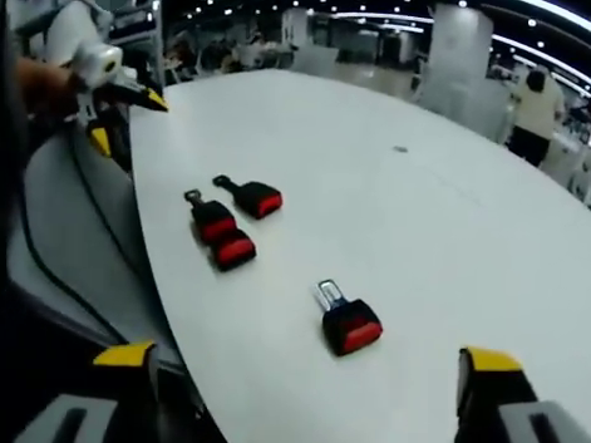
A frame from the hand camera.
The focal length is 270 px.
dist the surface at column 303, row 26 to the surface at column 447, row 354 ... 5309mm.
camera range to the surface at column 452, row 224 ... 402mm.
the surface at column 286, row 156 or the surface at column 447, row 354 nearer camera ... The surface at column 447, row 354.
